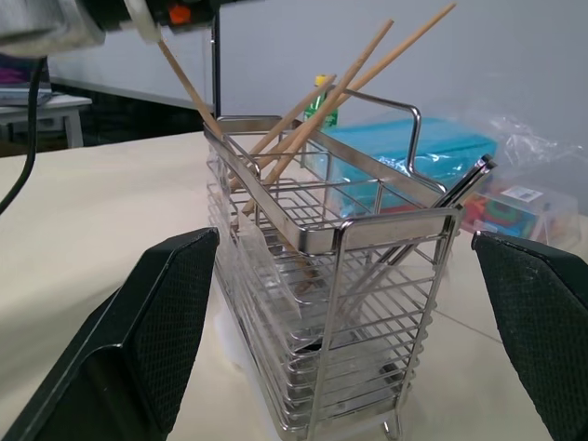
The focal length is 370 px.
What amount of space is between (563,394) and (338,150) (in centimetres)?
20.3

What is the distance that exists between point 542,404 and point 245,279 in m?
0.184

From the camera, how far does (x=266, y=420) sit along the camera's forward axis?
22.2cm

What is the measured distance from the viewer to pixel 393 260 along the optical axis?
182 mm

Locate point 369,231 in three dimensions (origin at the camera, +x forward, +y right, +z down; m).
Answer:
(0.152, 0.031, 0.004)

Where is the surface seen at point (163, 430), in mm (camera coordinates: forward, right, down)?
(67, -24, 39)

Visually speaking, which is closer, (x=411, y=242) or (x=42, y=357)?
(x=411, y=242)

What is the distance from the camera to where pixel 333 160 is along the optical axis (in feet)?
0.883

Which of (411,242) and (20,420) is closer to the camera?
(20,420)

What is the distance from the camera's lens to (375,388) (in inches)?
8.59

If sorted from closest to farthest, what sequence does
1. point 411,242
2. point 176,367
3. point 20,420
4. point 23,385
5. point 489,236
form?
1. point 20,420
2. point 176,367
3. point 489,236
4. point 411,242
5. point 23,385

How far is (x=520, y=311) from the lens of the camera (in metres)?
0.080

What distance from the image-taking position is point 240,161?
0.208 meters

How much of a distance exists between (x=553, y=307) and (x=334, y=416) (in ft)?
0.557

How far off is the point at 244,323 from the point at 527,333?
204 millimetres

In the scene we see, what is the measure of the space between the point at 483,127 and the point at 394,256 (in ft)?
1.438

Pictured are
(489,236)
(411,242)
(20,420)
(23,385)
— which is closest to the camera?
(20,420)

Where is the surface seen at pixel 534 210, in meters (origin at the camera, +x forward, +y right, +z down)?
(0.514, 0.337, -0.014)

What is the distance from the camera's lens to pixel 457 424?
222mm

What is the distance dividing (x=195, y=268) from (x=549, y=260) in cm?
7.4

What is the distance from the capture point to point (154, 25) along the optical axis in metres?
0.190

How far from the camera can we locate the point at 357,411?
0.708 ft

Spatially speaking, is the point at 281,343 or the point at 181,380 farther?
the point at 281,343
